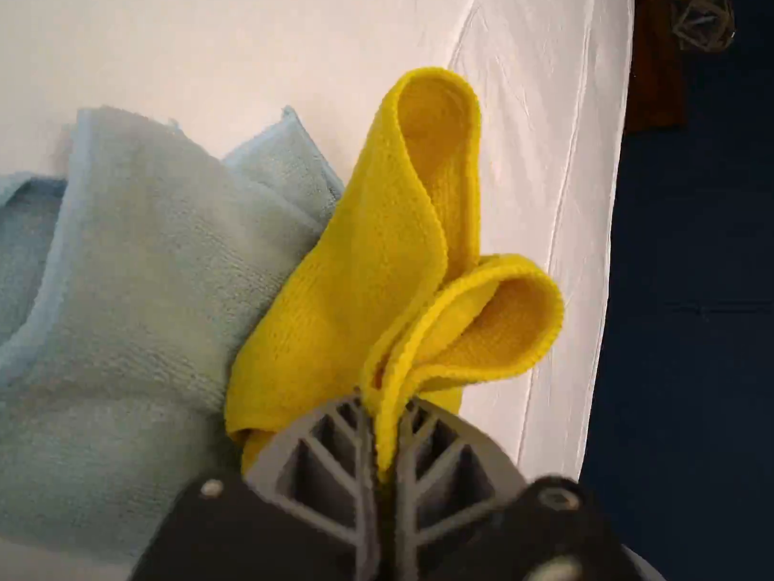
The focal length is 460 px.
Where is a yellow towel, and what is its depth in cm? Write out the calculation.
Pixel: (373, 279)
Edge pixels: (311, 250), (524, 372)
Apparent size = sqrt((524 - 311)**2 + (372 - 250)**2) = 245 px
Actual size ~ 7.3 cm
Distance = focal length * actual size / apparent size = 460 * 7.3 / 245 = 13.7 cm
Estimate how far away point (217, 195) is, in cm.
15.1
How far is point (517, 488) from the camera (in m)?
0.08
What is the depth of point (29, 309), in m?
0.11
